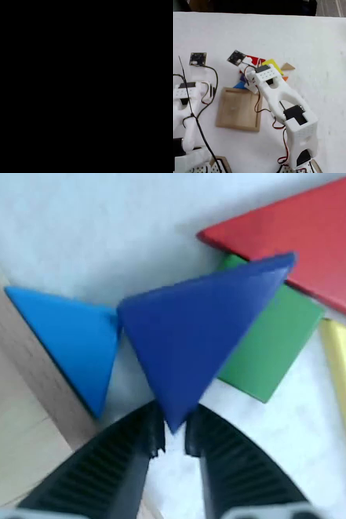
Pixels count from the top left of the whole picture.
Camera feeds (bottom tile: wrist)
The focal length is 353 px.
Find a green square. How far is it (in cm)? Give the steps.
Location: (272, 341)
Opposite edges: (241, 389), (303, 295)
Size in the image = sqrt((303 - 241)**2 + (389 - 295)**2) = 113 px
True size ~ 3.5 cm
Distance from the camera = focal length * true size / size in the image = 353 * 3.5 / 113 = 10.9 cm
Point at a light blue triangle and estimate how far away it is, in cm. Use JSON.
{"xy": [76, 337], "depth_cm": 10.8}
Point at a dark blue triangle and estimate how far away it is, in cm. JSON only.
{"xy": [194, 323], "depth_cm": 9.6}
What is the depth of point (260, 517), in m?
0.07
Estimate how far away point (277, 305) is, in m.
0.11
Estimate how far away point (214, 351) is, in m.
0.10
